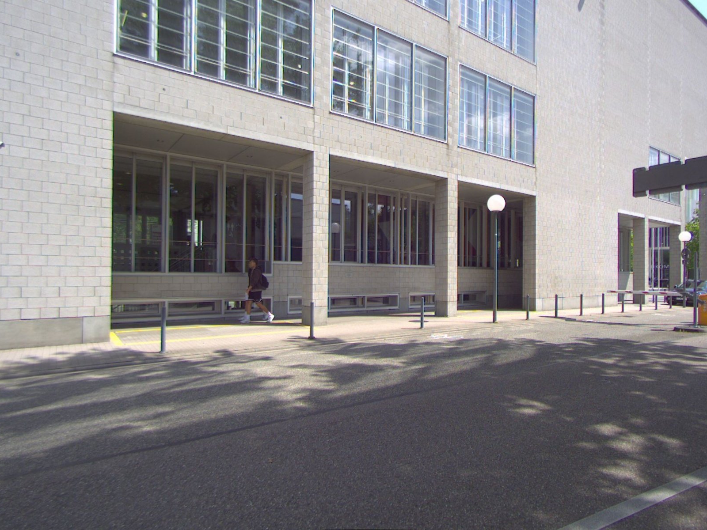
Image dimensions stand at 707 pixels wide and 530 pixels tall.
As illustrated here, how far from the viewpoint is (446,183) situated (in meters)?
15.3

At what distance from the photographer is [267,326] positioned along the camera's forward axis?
10686 mm

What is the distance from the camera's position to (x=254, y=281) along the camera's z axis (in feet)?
41.9

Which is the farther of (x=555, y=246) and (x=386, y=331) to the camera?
(x=555, y=246)

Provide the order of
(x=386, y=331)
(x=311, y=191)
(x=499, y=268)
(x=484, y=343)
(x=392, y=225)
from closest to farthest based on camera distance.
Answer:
(x=484, y=343)
(x=386, y=331)
(x=311, y=191)
(x=392, y=225)
(x=499, y=268)

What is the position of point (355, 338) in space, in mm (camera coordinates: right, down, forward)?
(66, 1551, 9589)

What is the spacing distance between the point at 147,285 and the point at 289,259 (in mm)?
4355

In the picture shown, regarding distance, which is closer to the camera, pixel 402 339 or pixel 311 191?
pixel 402 339

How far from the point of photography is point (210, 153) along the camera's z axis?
43.4 feet

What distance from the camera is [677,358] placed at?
7276 mm

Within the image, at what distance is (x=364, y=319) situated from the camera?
1221 cm

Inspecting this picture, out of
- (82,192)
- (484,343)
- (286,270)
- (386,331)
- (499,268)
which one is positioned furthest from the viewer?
(499,268)

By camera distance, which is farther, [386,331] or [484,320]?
[484,320]

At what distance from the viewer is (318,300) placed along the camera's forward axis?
40.5ft

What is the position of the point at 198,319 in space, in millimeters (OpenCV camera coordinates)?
(-4072, 1388, 11604)

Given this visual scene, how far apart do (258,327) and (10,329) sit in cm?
470

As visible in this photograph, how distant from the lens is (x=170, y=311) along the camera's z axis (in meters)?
12.6

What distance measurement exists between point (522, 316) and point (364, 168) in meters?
7.81

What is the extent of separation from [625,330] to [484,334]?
389 cm

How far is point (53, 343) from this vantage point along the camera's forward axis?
820 cm

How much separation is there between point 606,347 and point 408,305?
9.57 meters

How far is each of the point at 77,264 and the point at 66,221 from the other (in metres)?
0.86

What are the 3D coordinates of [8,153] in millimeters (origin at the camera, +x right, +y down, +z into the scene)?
(-6508, -2032, 8475)
